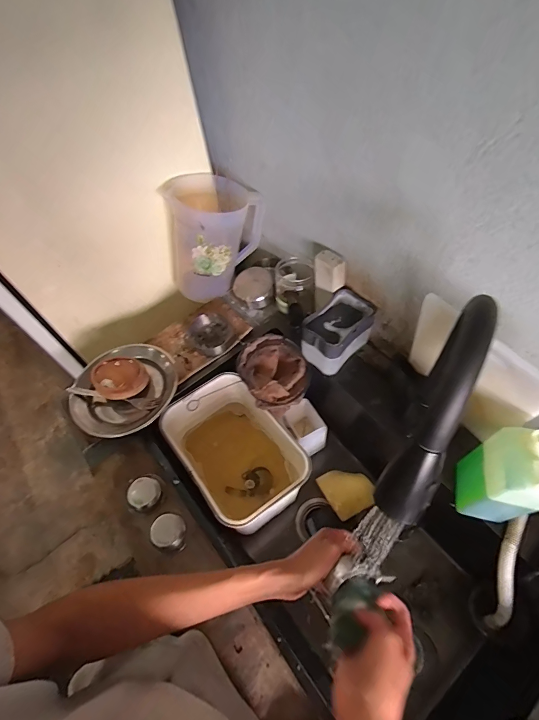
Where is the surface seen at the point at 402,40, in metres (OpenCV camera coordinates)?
(0.146, -0.350, 0.401)

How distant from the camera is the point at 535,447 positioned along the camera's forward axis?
1.488ft

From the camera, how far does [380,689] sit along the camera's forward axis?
36.6 cm

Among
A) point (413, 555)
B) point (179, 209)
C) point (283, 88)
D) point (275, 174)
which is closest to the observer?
point (283, 88)

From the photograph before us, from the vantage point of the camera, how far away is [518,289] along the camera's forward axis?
460mm

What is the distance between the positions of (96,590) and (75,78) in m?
0.628

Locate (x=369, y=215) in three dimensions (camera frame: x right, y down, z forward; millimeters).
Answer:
(163, -237, 597)

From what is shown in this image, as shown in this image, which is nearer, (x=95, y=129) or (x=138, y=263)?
(x=95, y=129)

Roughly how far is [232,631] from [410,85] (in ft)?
2.461

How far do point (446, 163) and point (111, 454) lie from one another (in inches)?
27.88

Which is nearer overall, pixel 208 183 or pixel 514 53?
pixel 514 53

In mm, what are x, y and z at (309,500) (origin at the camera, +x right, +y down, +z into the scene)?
(93, 323, 840)

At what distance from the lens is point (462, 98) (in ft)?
1.268

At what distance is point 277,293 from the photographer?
2.761 feet

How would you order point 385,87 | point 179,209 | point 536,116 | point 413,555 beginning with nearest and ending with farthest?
point 536,116, point 385,87, point 179,209, point 413,555

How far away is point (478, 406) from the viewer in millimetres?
574

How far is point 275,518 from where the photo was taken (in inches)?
32.79

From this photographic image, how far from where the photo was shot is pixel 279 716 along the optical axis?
0.481m

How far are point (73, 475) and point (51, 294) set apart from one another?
1.268 m

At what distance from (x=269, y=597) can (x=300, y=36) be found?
0.759 m

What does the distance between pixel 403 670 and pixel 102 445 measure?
585 mm

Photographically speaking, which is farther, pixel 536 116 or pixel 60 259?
pixel 60 259

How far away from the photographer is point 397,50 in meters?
0.411
